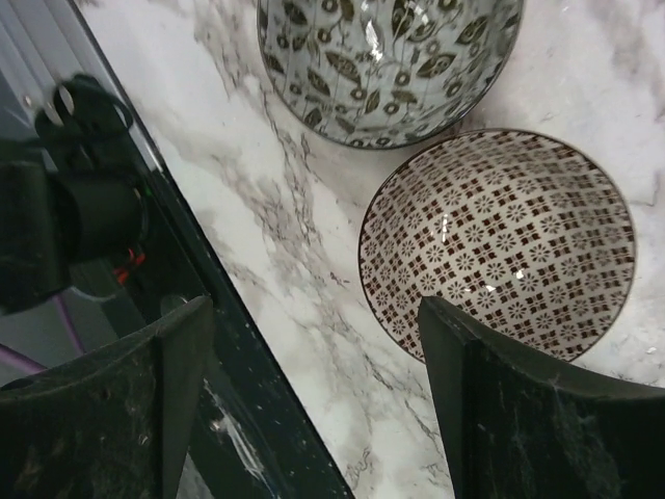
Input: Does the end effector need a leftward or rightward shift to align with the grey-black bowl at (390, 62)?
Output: Right
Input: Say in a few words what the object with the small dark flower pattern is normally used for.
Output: Holding or serving food
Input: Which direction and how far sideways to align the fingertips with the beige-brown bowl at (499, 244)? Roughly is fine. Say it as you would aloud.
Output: Right: ten centimetres
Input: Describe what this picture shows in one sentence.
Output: Two patterned bowls, one with a leafy grey design and one with small dark flowers on a beige background, sit on a white marble-patterned surface, with black gripper fingers in the foreground and dark equipment at the left.
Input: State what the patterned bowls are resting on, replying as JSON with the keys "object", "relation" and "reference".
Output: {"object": "patterned bowls", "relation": "on", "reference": "marble-patterned surface"}
